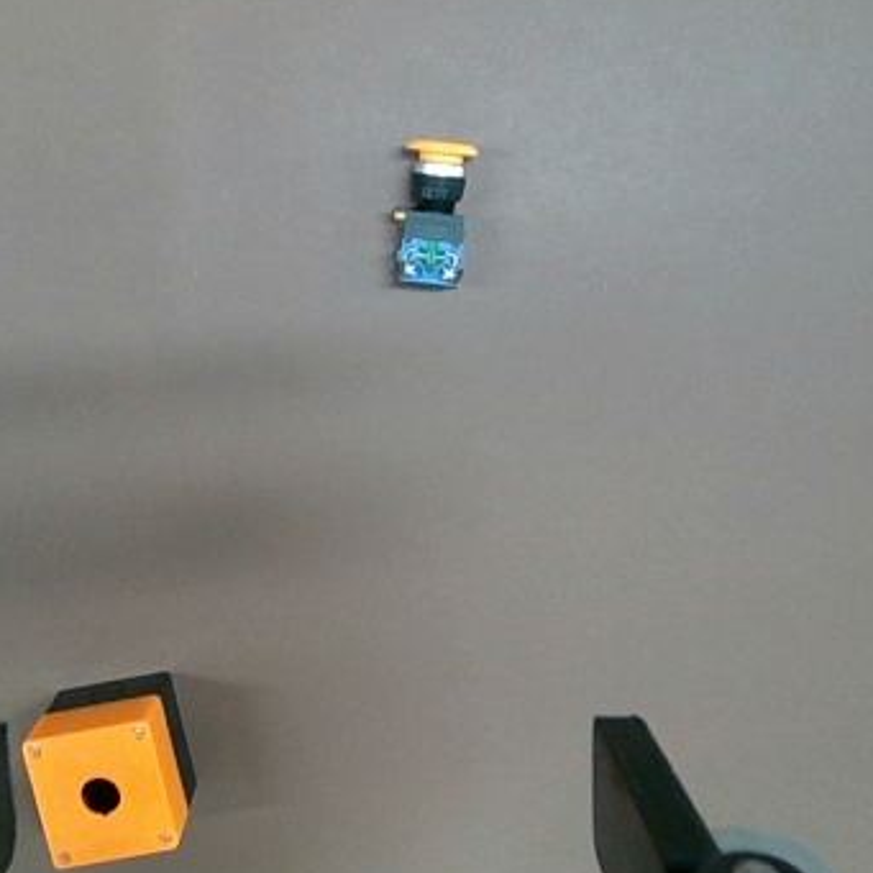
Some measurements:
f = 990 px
The arm brings its fingertips to the orange cube by translating the gripper 13cm left, 20cm down and 35cm forward.
The arm brings its fingertips to the orange-capped button by translating the gripper 5cm right, 10cm up and 38cm forward.
